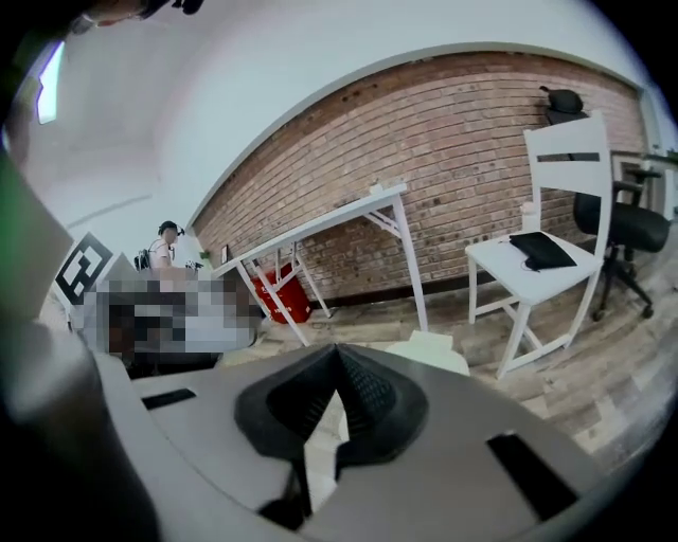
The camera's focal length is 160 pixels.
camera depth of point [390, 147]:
73.8 centimeters.
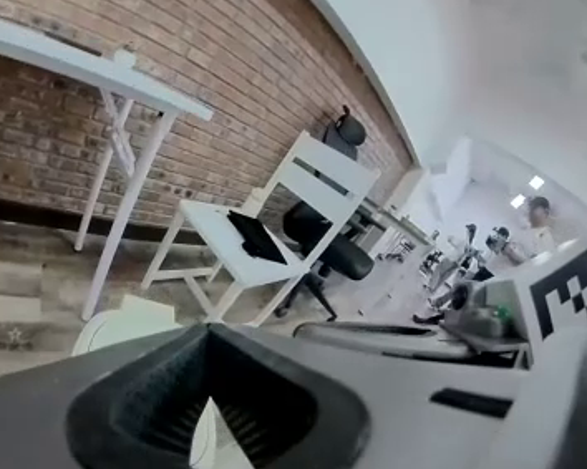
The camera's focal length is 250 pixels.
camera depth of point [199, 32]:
69.9 centimeters.
